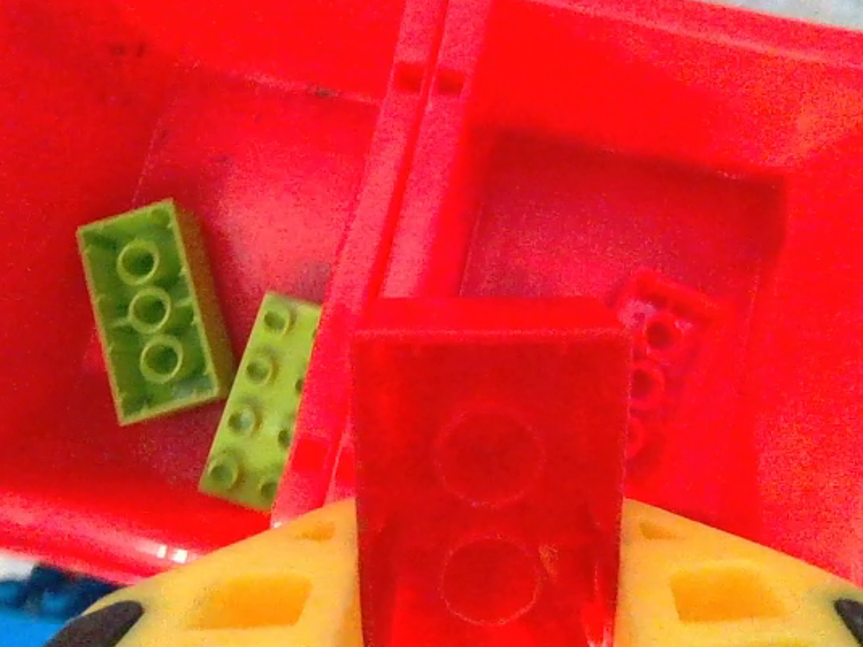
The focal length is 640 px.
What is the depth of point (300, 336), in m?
0.197
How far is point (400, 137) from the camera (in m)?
0.146
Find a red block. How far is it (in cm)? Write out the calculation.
Location: (491, 402)
Edges: (357, 487), (621, 487)
Size in pixels = 621 - 357 = 264 px
Actual size ≈ 2.9 cm
Depth = focal length * actual size / size in pixels = 640 * 2.9 / 264 = 7.0 cm
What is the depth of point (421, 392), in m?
0.068
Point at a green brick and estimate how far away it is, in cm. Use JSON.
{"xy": [145, 268], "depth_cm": 20.6}
